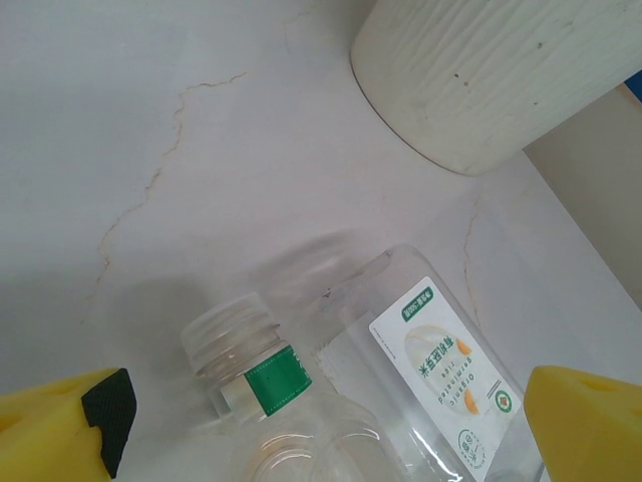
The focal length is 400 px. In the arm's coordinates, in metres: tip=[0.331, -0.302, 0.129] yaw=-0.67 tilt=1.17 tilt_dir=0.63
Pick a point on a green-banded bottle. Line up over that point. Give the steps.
Green-banded bottle: at (262, 377)
Going straight down, the gripper lands at: (196, 453)
Error right in the image ~ 0.009 m
Error up in the image ~ 0.021 m
Image right, in the arm's axes = (cos(yaw), sin(yaw)) = (cos(-0.67), sin(-0.67)) = (0.784, -0.621)
Image up, in the arm's axes = (-sin(yaw), cos(yaw)) = (0.621, 0.784)
Move = error right * image right + error up * image up = 0.009 * (0.784, -0.621) + 0.021 * (0.621, 0.784) = (0.020, 0.011) m
New position = tip + move = (0.331, -0.302) + (0.020, 0.011) = (0.351, -0.291) m
Length of the move = sqrt(0.020**2 + 0.011**2) = 0.023 m
Lined up already (within 0.02 m)? 0.023 >= 0.02, so no
